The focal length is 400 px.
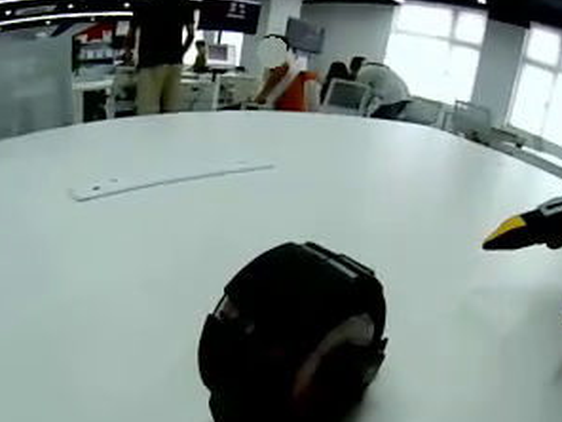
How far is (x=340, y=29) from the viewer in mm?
7086

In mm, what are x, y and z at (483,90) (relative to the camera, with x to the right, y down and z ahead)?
(2920, -2007, 5410)

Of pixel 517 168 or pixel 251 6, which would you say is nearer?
pixel 517 168

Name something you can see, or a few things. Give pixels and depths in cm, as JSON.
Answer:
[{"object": "tape measure", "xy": [293, 348], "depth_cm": 13.9}]

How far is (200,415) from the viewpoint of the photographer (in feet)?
0.582

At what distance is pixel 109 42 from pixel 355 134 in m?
4.847

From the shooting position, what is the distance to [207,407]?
18.2 centimetres

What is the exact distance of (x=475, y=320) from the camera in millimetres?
285

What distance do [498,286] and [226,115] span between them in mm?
926

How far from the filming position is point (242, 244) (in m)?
0.358

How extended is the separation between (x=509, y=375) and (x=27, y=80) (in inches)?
47.05

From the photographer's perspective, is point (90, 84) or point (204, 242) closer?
point (204, 242)

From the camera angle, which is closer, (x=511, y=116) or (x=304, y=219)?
(x=304, y=219)

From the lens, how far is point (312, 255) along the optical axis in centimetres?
16.4

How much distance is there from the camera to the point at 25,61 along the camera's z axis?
2.945ft

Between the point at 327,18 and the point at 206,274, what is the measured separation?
26.241ft

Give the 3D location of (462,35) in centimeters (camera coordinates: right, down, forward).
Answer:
(270.3, -300.3, 559.5)

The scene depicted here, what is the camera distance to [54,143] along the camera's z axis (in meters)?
0.729
